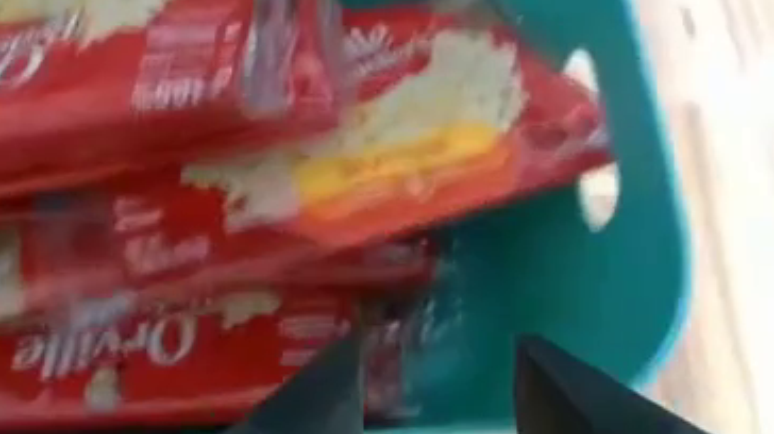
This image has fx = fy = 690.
(1) Sideways adjustment for the bags at 130,132?
Solution: left: 7.5 centimetres
(2) What is the distance between the camera and the bags at 130,132?
Solution: around 17.6 centimetres
(3) quick one: wrist camera frame, up or down for the fingers to point at the bags at 130,132
Solution: up
